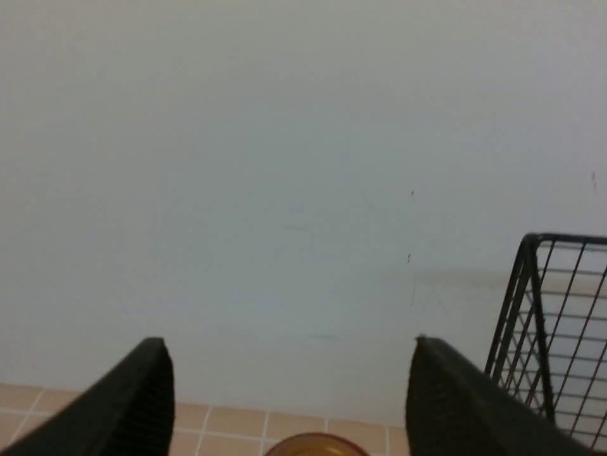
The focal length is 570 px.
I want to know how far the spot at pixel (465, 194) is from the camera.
36.7 cm
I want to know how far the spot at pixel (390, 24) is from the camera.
32.4 cm
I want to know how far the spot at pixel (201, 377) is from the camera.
46.3 cm
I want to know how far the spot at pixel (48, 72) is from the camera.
35.2 cm
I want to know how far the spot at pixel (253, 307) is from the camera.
42.4 cm
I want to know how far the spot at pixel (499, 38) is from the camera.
32.2 cm
